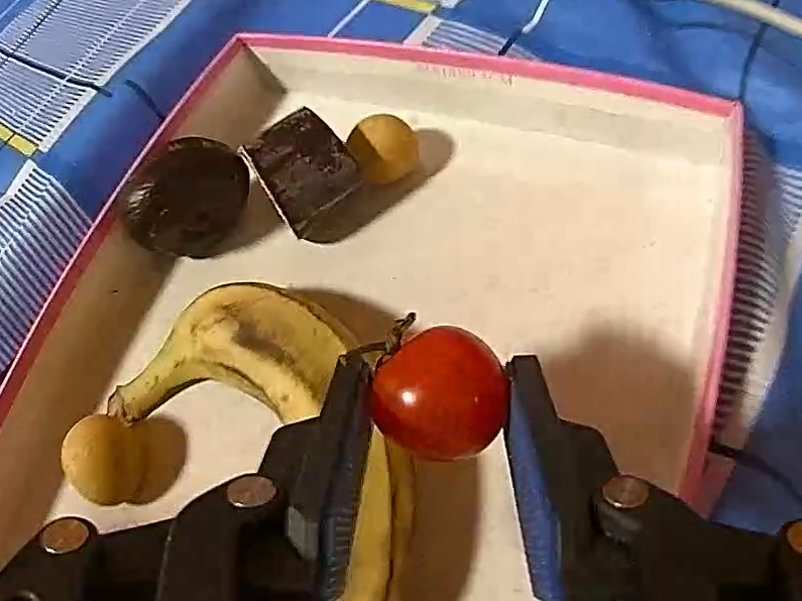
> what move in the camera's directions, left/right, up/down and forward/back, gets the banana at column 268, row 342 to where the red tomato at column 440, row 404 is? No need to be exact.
Right by 4 cm, down by 0 cm and back by 5 cm
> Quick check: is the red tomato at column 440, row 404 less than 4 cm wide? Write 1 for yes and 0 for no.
1
